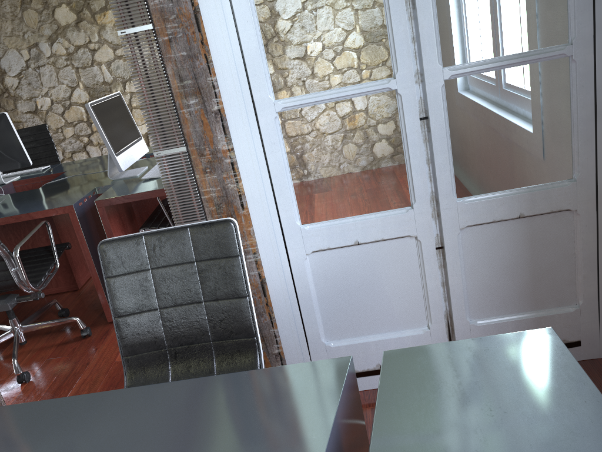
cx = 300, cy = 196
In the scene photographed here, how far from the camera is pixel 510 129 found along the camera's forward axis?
5.64 ft

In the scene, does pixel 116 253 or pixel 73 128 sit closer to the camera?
pixel 116 253

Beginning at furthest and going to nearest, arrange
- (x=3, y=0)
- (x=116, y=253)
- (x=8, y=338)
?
(x=3, y=0)
(x=8, y=338)
(x=116, y=253)

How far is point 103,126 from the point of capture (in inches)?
115

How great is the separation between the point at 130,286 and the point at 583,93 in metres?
1.53

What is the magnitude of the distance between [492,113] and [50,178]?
3.17 meters

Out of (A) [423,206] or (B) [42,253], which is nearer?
(A) [423,206]

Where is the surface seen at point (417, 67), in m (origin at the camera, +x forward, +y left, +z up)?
(1.68, -0.38, 0.42)

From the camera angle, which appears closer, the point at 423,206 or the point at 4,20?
the point at 423,206

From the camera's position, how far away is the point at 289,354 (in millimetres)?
2023

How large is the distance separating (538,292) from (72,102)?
4247mm

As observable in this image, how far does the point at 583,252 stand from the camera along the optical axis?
72.5 inches

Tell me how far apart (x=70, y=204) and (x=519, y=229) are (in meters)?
2.22

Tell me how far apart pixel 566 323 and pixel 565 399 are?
1.09 meters

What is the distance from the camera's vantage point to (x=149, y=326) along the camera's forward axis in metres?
1.56

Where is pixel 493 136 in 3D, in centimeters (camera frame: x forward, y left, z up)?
(173, -64, 20)

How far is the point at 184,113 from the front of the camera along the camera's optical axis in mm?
1719

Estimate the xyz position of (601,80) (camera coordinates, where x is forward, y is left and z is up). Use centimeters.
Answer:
(165, -95, 37)

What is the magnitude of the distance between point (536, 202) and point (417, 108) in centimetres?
53

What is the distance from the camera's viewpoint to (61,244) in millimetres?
2981

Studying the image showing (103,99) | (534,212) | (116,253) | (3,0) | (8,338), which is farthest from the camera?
(3,0)

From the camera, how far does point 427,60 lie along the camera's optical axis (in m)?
1.64

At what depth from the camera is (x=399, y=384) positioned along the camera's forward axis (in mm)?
1100
